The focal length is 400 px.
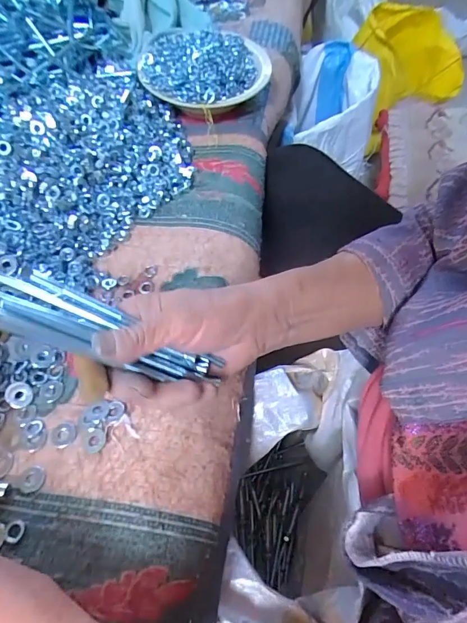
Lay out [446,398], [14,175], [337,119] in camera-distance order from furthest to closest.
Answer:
1. [337,119]
2. [14,175]
3. [446,398]

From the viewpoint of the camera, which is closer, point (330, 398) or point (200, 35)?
point (330, 398)

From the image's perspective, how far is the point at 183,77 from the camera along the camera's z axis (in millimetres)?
489

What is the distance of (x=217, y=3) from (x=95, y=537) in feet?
2.66

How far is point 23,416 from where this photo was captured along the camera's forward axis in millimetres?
317

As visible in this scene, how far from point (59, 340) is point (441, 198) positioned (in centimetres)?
30.2

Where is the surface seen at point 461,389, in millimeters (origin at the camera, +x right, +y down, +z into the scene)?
(138, 47, 243)

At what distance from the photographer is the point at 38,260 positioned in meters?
0.37

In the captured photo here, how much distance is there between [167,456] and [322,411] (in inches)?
8.88

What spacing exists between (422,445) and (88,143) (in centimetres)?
42.4

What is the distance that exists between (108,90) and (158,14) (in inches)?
6.22

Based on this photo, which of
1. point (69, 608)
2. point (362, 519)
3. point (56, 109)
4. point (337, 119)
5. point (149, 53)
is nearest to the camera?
point (69, 608)

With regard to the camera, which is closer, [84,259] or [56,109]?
[84,259]

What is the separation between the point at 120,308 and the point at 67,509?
14.7 cm

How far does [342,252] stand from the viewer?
34.6 centimetres

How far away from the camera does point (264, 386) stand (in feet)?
1.44

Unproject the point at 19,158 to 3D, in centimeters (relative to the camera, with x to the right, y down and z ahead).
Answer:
(-21.3, -15.2, 40.0)

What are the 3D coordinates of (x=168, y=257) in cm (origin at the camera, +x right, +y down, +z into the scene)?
(-6.5, -5.5, 40.6)

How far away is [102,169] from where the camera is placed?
424mm

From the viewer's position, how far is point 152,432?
310 millimetres

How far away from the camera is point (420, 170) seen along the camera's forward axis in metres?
0.78

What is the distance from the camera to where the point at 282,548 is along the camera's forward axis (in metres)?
0.65

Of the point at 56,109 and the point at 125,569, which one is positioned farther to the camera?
the point at 56,109
